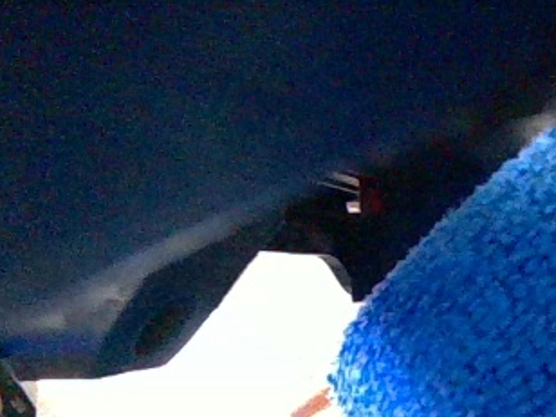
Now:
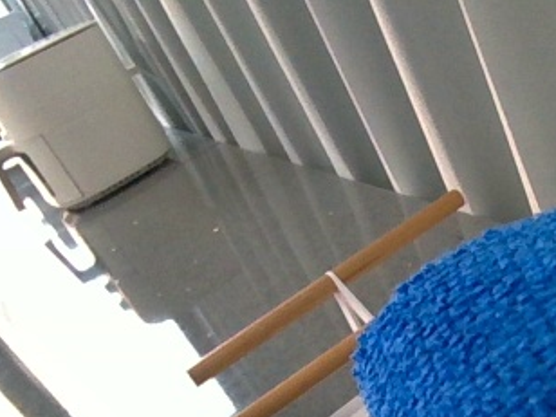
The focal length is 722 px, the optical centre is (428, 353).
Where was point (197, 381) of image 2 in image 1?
out of view
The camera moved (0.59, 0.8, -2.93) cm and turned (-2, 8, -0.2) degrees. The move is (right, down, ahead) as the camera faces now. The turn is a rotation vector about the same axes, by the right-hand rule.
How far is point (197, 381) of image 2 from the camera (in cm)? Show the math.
Same point in image 1: out of view, so can't triangulate
Depth ≈ 46.9 cm
